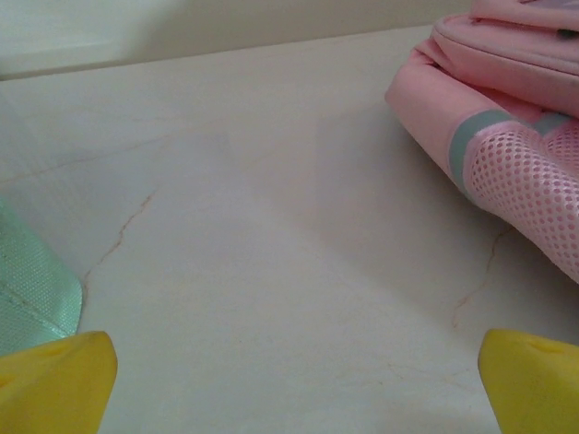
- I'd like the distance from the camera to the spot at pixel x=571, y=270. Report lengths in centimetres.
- Looks like 13.0 cm.
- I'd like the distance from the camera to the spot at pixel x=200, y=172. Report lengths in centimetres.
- Looks like 25.3 cm.
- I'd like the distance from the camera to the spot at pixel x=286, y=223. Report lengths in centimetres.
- Looks like 21.2 cm.
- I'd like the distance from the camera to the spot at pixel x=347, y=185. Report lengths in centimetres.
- Looks like 23.0 cm.
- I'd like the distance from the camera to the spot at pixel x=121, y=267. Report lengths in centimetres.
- Looks like 20.1 cm.
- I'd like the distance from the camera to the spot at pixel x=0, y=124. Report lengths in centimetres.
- Looks like 32.9 cm.
